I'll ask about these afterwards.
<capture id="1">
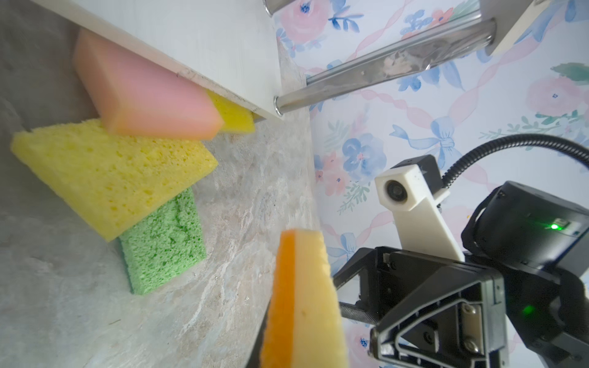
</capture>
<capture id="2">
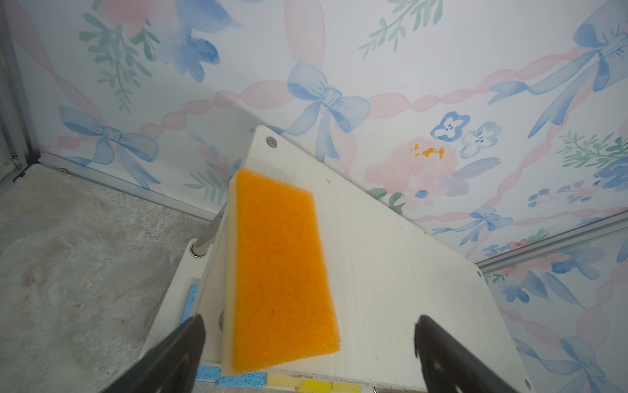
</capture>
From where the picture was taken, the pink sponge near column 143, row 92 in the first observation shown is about 6.4 inches away.
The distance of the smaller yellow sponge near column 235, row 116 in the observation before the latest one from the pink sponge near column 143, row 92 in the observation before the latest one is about 6.0 inches.
